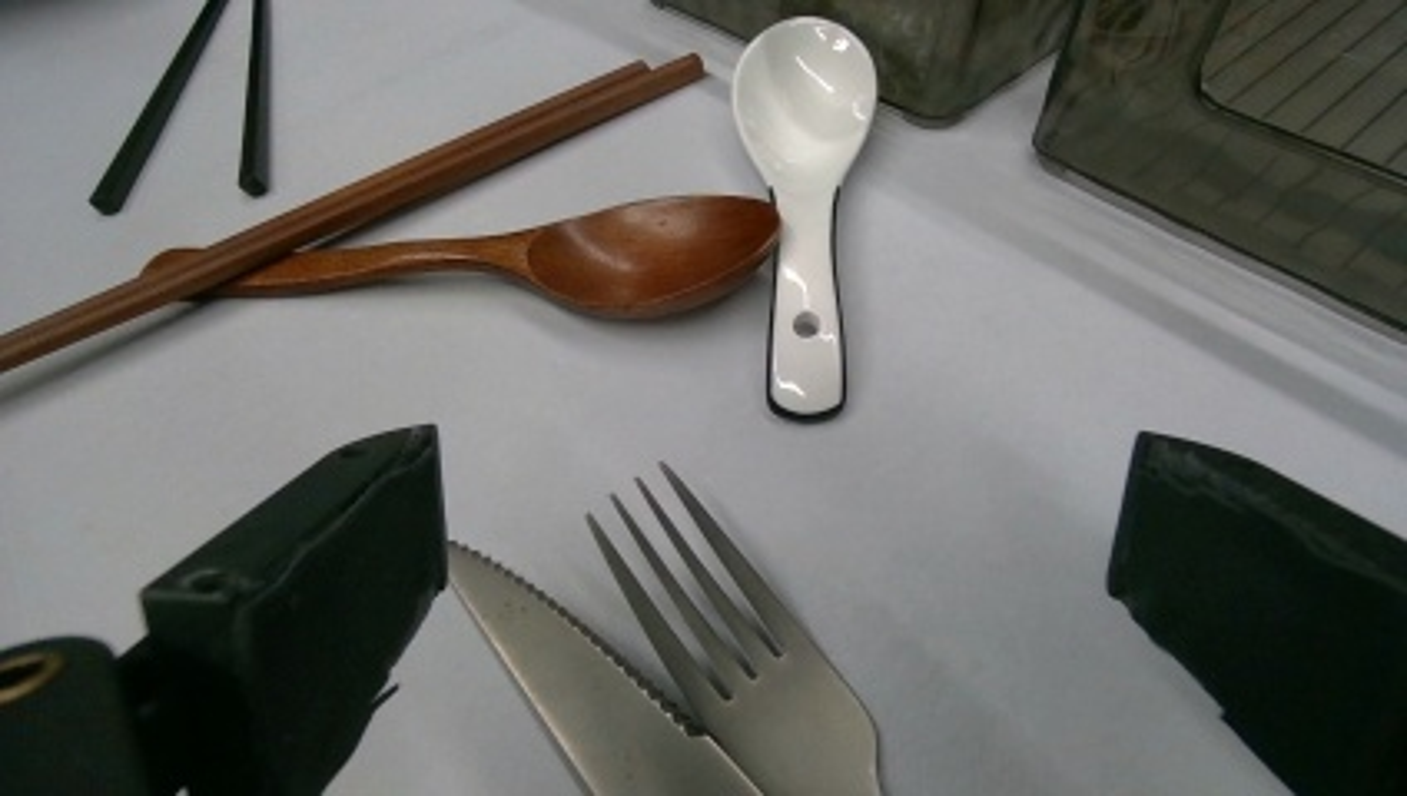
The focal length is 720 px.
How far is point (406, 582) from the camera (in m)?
0.080
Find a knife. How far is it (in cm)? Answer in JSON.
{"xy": [632, 744], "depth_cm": 11.9}
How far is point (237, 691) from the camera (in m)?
0.057
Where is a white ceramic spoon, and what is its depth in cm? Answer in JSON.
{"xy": [804, 81], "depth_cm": 21.5}
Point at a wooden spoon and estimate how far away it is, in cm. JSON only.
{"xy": [638, 260], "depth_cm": 17.7}
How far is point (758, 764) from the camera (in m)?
0.116
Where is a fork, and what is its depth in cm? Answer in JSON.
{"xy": [774, 704], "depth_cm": 12.2}
